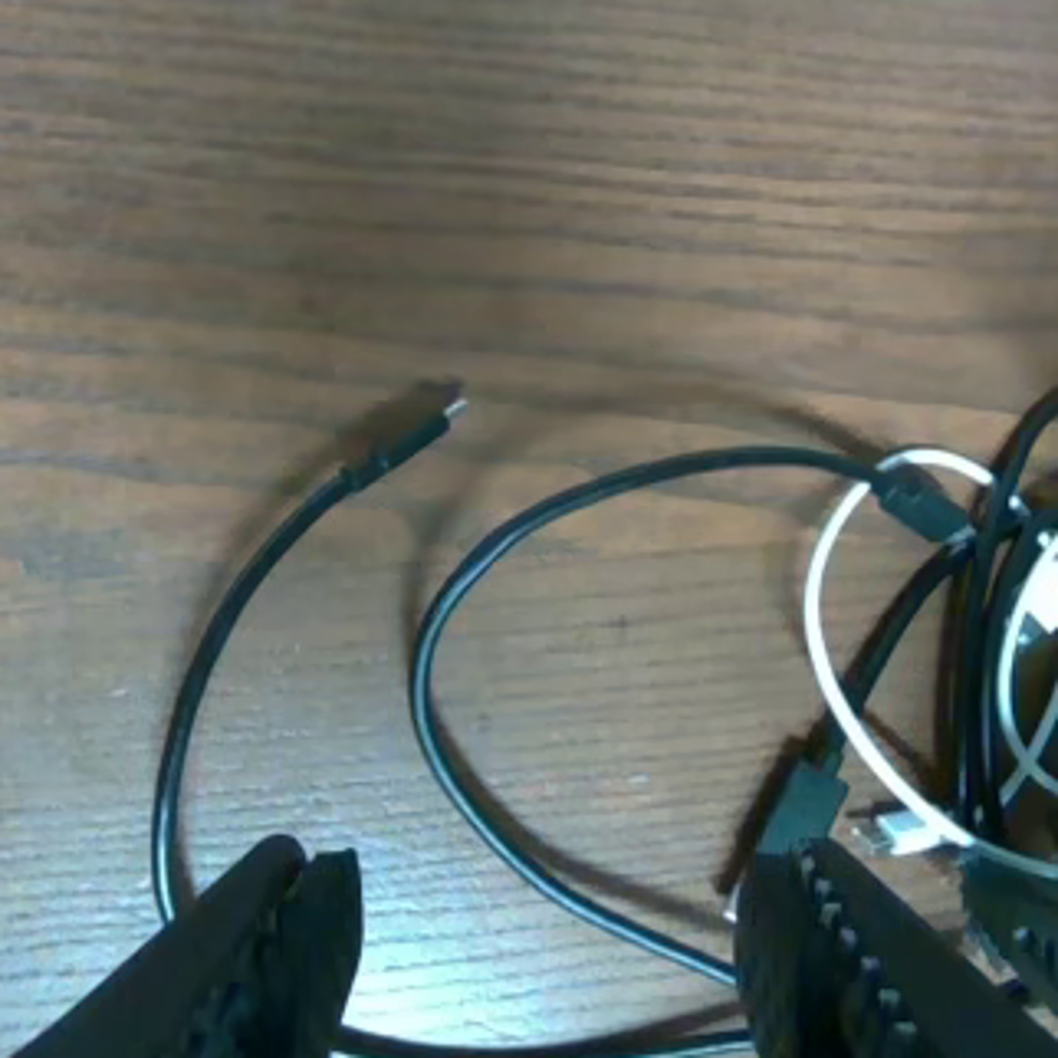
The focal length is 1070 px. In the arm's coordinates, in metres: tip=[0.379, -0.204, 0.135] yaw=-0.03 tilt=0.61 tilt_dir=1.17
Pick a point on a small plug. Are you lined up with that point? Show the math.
Small plug: pixel (409, 435)
Where the gripper would land if it went straight down: (381, 745)
Error right in the picture ≈ 0.004 m
Error up in the picture ≈ 0.068 m
Picture right, in the arm's axes = (cos(yaw), sin(yaw)) = (cos(-0.03), sin(-0.03)) = (1.000, -0.030)
Picture up, in the arm's axes = (-sin(yaw), cos(yaw)) = (0.030, 1.000)
Move = error right × picture right + error up × picture up = 0.004 × (1.000, -0.030) + 0.068 × (0.030, 1.000) = (0.006, 0.068) m
New position = tip + move = (0.379, -0.204) + (0.006, 0.068) = (0.385, -0.136) m
Length of the move = √(0.006² + 0.068²) = 0.068 m
Lined up (within 0.02 m)? 0.068 ≥ 0.02, so no
